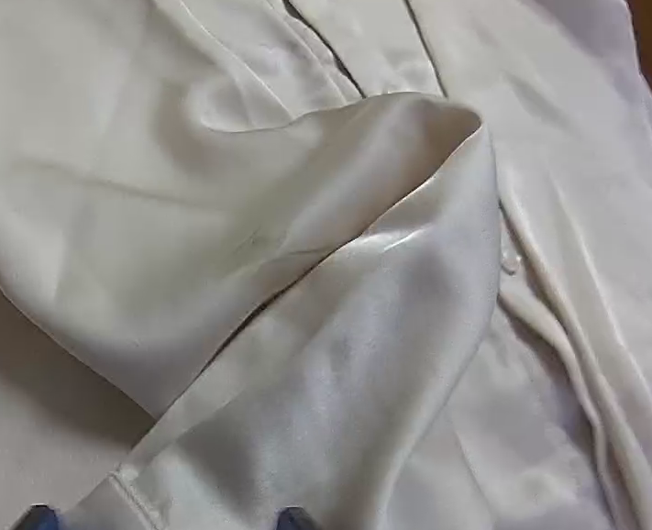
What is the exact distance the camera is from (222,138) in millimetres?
239

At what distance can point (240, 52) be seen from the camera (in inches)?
10.84

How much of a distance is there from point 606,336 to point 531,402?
0.202ft

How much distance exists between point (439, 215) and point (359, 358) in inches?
1.84

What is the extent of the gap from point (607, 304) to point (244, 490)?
199 mm

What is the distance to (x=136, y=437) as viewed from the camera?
174mm

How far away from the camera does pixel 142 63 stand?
0.814 ft

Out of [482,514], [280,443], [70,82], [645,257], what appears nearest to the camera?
[280,443]

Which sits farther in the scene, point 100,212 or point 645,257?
point 645,257

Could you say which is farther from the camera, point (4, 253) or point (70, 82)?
point (70, 82)

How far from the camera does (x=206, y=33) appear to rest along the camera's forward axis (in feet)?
0.87

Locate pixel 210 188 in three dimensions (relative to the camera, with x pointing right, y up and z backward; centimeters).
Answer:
(-3.8, 2.6, -22.4)

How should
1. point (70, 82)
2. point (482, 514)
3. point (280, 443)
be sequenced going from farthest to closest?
1. point (70, 82)
2. point (482, 514)
3. point (280, 443)

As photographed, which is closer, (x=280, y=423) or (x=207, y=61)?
(x=280, y=423)

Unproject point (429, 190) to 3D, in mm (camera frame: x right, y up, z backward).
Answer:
(29, 21, -190)

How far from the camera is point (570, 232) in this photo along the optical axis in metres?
0.30

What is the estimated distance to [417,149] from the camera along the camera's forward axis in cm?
20.6

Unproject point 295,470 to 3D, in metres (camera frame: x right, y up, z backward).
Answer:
(-0.006, -0.046, -0.148)

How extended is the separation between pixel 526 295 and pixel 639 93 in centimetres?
24.1

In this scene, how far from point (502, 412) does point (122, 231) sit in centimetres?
13.7

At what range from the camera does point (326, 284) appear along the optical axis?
0.578ft

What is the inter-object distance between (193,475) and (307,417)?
2.9cm

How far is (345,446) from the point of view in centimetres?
15.5
